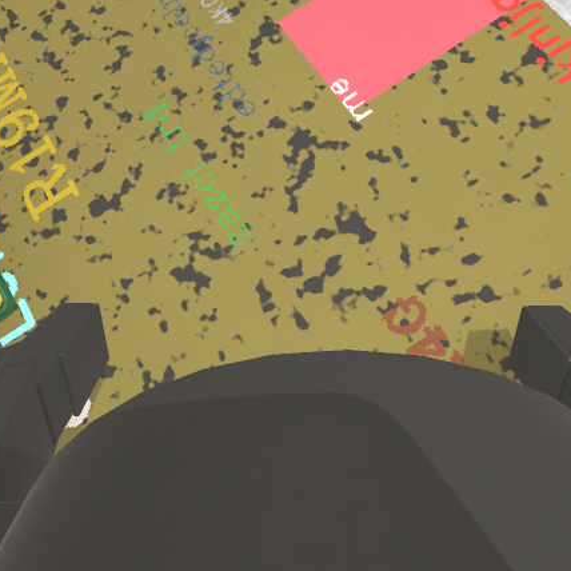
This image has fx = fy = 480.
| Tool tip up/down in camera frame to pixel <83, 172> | Up |
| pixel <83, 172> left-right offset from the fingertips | Left: 8 cm |
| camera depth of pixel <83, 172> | 17 cm |
